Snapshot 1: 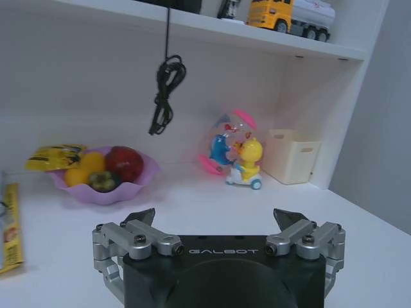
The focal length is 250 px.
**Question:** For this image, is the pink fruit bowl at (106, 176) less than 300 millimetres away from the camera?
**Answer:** no

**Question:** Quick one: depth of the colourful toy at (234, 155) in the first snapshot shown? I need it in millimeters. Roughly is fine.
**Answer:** 625 millimetres

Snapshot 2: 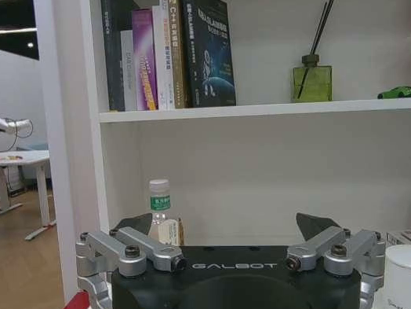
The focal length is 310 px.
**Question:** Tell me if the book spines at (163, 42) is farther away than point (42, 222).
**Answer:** no

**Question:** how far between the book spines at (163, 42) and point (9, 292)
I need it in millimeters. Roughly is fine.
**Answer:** 2216 millimetres

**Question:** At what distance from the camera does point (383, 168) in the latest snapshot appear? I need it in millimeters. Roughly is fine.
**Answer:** 785 millimetres

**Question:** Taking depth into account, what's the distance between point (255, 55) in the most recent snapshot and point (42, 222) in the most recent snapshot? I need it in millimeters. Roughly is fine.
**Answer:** 3219 millimetres

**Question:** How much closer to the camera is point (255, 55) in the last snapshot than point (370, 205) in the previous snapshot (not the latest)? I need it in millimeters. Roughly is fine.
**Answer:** 117 millimetres

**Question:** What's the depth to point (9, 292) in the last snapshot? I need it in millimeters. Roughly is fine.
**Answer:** 2071 millimetres

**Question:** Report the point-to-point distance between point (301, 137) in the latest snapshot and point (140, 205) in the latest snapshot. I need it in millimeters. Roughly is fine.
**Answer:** 457 millimetres

